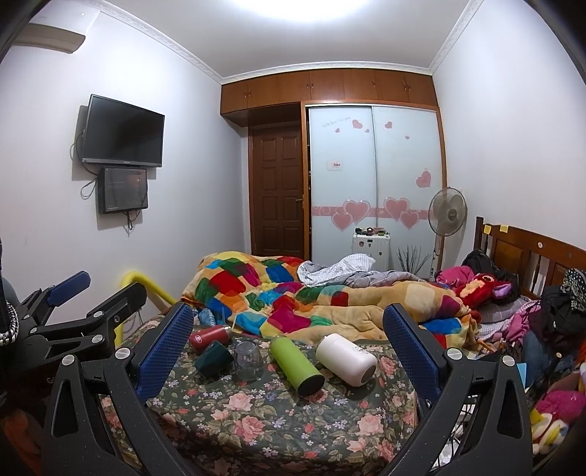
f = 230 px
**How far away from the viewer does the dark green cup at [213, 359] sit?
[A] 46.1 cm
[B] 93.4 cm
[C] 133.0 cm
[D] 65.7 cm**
[A] 46.1 cm

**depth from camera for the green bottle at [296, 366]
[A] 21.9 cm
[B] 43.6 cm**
[B] 43.6 cm

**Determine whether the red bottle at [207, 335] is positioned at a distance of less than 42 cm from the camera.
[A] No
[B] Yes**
[A] No

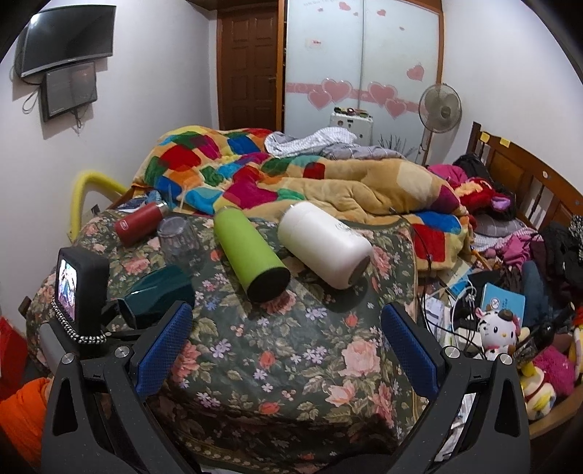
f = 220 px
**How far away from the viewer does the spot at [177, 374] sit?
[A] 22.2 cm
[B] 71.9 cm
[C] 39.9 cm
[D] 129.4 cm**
[A] 22.2 cm

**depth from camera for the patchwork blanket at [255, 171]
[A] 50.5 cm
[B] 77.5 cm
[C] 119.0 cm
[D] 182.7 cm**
[B] 77.5 cm

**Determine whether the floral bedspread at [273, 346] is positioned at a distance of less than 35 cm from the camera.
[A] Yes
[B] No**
[A] Yes

